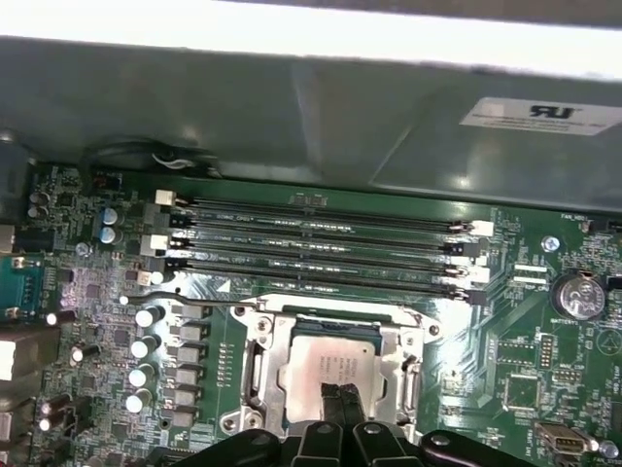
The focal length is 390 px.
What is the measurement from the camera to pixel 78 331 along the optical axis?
0.19 metres

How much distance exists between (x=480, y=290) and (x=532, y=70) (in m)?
0.15

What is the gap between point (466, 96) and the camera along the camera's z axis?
0.242ft

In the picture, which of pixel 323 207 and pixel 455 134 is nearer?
pixel 455 134

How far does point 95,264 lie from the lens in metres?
0.19

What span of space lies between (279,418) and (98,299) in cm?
10.7

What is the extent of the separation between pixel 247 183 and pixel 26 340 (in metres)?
0.12

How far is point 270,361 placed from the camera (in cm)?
18.0

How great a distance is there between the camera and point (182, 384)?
0.608 feet

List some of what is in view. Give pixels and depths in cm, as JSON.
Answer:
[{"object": "cpu cover", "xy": [403, 365], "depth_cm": 17.9}, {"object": "thin metal lever rod", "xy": [195, 301], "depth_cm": 16.6}, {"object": "green motherboard", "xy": [525, 361], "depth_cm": 18.4}]

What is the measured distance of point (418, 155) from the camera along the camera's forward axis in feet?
0.40

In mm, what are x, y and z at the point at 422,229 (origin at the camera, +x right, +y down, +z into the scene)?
(53, -4, 184)

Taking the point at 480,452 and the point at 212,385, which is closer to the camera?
the point at 480,452

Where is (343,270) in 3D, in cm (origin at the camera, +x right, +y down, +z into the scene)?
(1.6, 1.6, 18.6)

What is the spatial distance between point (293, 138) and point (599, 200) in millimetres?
137

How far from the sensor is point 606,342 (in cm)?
18.3

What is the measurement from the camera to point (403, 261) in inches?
7.26
